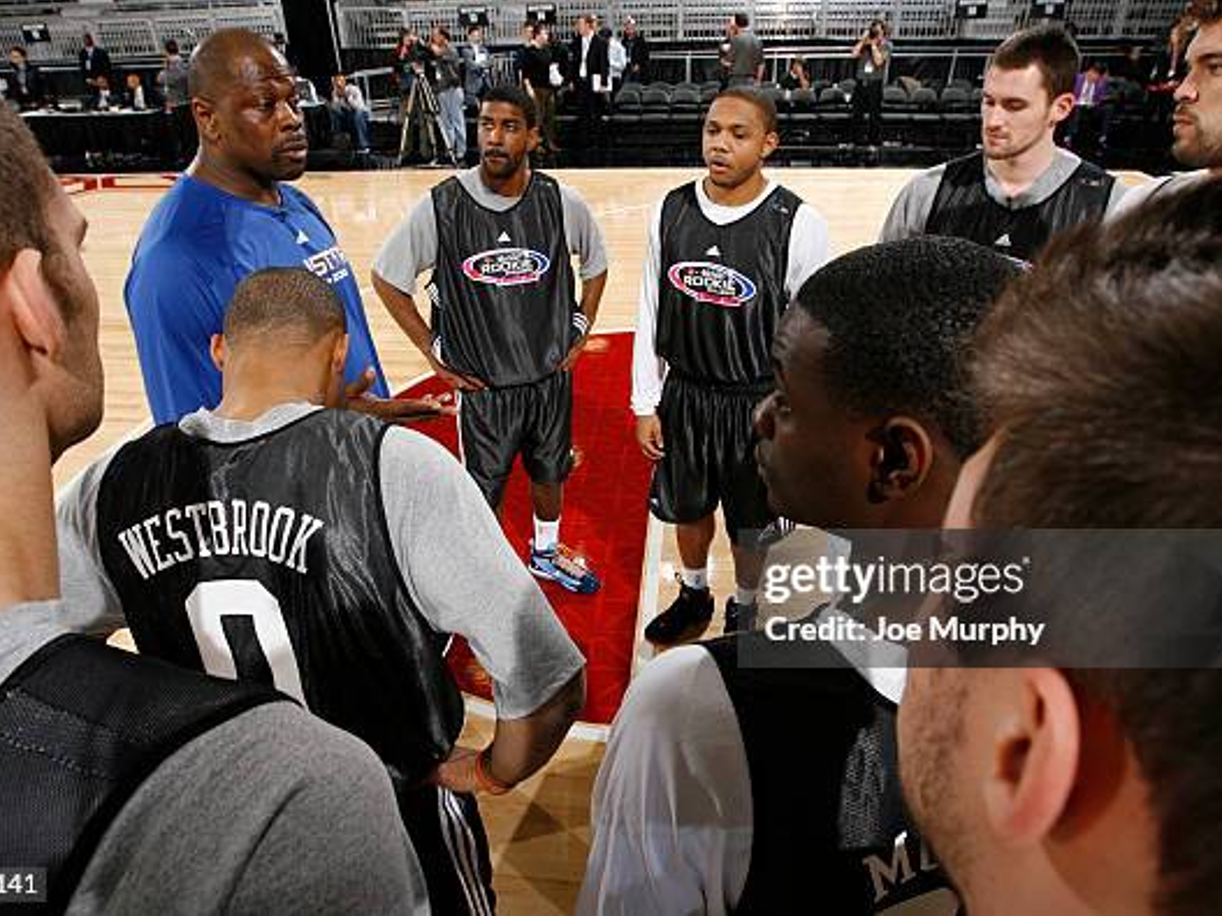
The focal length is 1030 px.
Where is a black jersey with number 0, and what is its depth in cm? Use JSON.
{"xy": [279, 578], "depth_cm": 155.4}
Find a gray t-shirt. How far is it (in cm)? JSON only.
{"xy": [420, 543], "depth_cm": 153.8}
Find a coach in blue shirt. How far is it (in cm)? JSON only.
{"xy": [235, 230], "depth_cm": 233.8}
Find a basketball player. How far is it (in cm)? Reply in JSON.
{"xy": [715, 349], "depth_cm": 277.4}
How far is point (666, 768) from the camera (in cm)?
127.5
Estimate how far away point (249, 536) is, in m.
1.534
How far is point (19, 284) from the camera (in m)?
1.002
